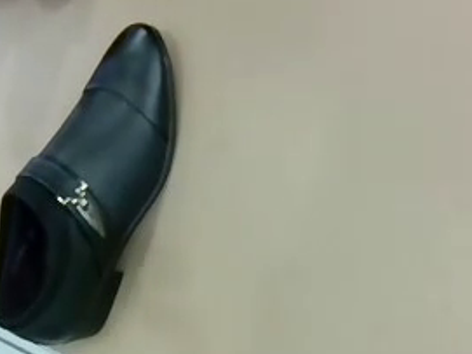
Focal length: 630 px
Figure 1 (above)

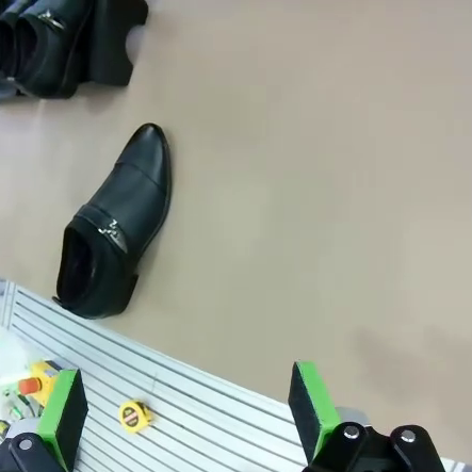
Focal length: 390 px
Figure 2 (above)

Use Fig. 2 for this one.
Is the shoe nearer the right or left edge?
left
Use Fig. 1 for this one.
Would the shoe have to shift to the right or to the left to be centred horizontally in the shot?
right
